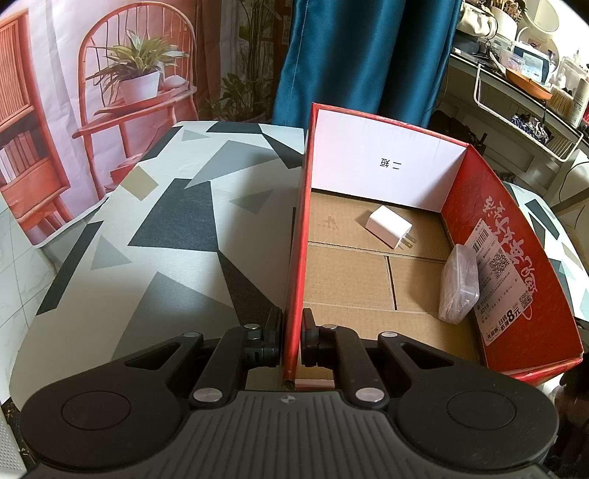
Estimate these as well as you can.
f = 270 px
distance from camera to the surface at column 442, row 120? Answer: About 40.0 inches.
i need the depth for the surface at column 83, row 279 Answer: About 9.1 inches.
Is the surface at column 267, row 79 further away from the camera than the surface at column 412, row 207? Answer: Yep.
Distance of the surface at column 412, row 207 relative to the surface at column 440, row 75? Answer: About 16.4 inches.
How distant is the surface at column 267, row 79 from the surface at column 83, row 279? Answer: About 47.4 inches.
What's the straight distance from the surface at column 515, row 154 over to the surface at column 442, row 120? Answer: About 15.5 inches.
